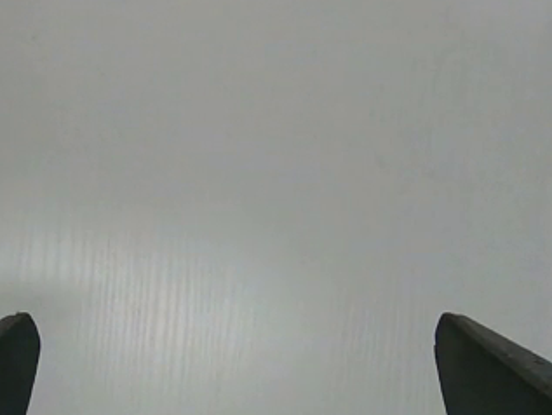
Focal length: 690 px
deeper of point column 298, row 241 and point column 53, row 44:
Point column 298, row 241
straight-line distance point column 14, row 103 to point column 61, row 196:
4.7 centimeters
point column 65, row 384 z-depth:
30.6 centimeters
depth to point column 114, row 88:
33.1 centimeters
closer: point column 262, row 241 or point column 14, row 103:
Point column 14, row 103
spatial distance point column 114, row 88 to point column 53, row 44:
3.4 centimeters
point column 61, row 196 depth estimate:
31.3 centimeters
